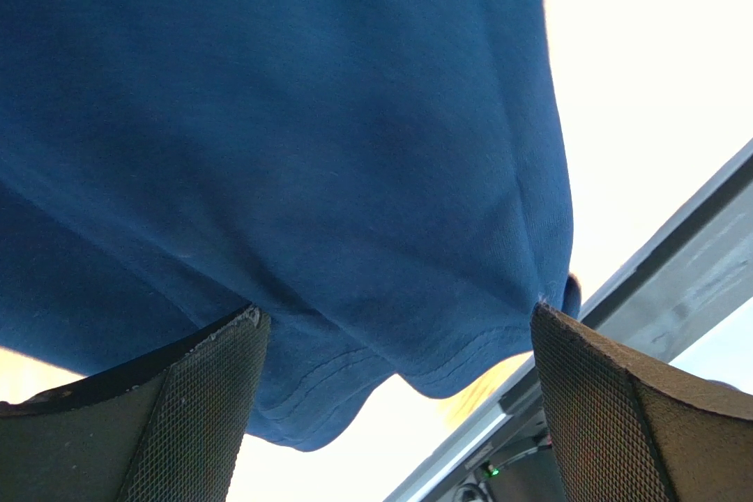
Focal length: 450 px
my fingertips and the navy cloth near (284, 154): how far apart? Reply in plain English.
Approximately 2.5 in.
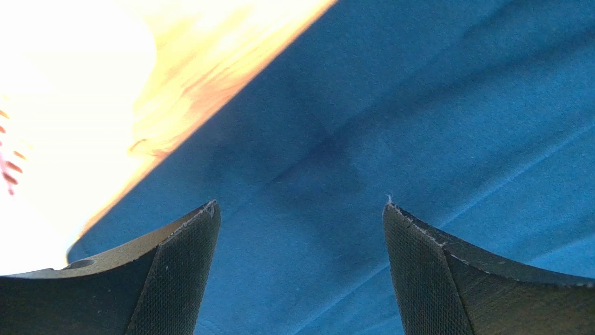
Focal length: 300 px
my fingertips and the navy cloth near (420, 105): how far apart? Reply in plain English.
Approximately 3.2 in.
